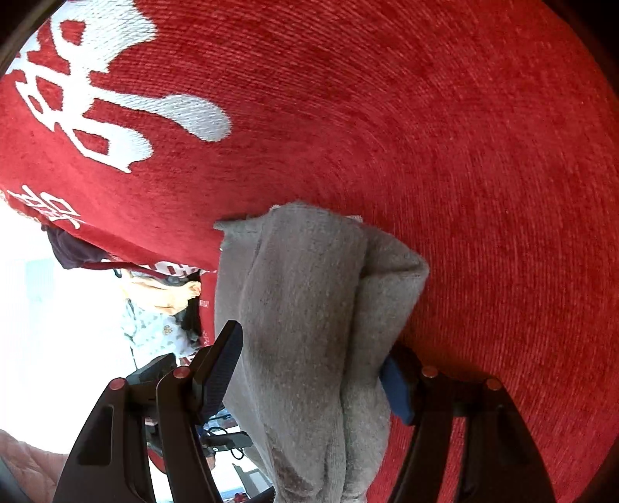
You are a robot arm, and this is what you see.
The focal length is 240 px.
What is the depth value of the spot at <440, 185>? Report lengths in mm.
81 mm
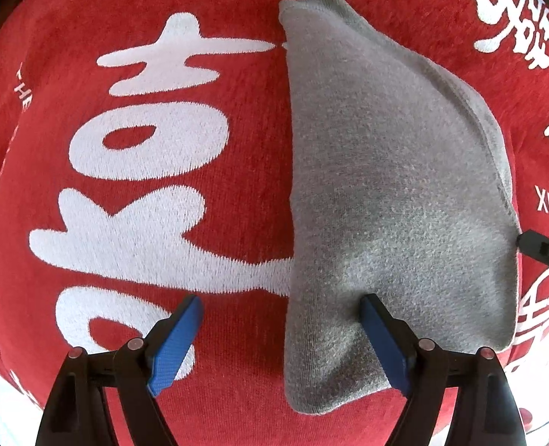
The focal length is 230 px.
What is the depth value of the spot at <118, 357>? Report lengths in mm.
63 mm
